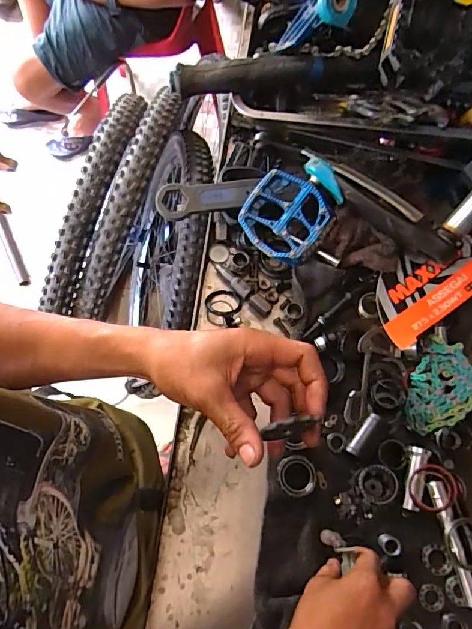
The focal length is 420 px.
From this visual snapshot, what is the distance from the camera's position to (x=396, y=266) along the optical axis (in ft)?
1.820

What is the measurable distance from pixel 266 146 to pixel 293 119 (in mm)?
80

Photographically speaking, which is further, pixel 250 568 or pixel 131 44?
pixel 131 44

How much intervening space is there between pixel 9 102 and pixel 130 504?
6.013ft

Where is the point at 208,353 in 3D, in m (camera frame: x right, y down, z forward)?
(-0.021, 0.030, 0.308)

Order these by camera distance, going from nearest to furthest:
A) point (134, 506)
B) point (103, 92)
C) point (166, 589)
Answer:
1. point (134, 506)
2. point (166, 589)
3. point (103, 92)

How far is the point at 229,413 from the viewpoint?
0.292m

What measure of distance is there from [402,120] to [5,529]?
0.566 m

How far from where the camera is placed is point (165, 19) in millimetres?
1211

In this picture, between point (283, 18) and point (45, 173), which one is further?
point (45, 173)

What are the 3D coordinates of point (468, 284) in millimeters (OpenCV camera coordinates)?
(288, -35, 538)

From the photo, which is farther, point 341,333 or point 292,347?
point 341,333

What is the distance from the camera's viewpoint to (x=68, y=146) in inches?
66.84

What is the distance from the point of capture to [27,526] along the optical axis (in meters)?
0.260

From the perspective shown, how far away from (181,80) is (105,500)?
19.05 inches

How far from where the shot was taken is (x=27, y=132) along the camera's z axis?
1.730 metres

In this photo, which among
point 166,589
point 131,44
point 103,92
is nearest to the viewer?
point 166,589

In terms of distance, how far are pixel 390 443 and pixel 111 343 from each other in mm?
355

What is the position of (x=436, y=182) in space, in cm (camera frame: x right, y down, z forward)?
(27.3, -17.8, 59.9)

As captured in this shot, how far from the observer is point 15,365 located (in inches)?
13.80

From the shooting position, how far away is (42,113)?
1.710m

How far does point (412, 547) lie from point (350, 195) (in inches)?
16.22

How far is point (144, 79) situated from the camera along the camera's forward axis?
5.900 feet
